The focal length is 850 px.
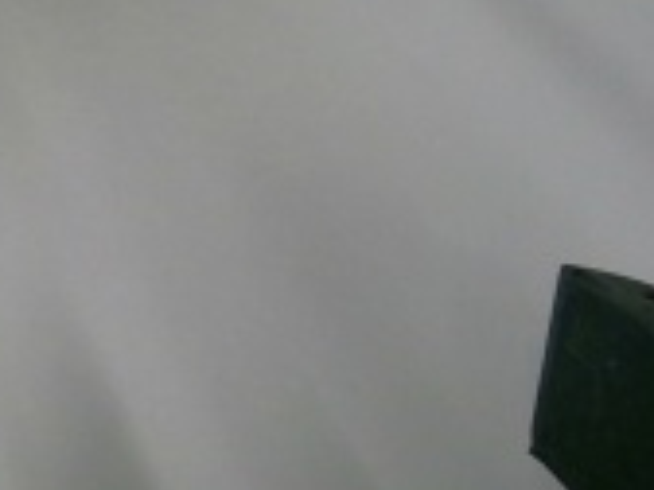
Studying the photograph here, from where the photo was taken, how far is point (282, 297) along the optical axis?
0.505ft

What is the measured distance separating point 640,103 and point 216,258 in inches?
3.42

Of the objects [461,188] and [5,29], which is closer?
[461,188]

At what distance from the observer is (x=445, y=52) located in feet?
0.61

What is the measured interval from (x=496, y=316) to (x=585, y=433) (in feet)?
0.21

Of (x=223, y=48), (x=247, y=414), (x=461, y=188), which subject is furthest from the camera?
(x=223, y=48)

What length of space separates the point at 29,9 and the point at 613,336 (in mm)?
164

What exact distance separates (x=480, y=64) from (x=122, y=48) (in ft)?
0.26

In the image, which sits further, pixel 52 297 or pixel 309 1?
pixel 309 1

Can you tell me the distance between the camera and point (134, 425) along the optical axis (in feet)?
0.46

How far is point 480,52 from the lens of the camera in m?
0.19

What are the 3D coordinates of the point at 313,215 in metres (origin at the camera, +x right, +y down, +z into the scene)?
(-0.003, -0.006, 0.164)

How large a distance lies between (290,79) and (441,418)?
0.261ft

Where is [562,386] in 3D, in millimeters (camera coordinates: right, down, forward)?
(23, 14, 90)

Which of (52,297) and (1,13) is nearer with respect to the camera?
(52,297)

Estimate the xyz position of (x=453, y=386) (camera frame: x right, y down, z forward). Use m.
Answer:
(0.020, 0.023, 0.145)

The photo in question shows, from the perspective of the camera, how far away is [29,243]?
16.0 cm

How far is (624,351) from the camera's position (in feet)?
0.27

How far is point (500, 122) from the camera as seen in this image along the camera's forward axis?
0.18 m

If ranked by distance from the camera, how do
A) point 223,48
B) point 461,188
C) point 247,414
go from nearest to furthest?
1. point 247,414
2. point 461,188
3. point 223,48

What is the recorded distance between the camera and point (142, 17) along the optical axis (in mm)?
195

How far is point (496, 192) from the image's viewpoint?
0.17m

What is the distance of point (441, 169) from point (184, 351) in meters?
0.06
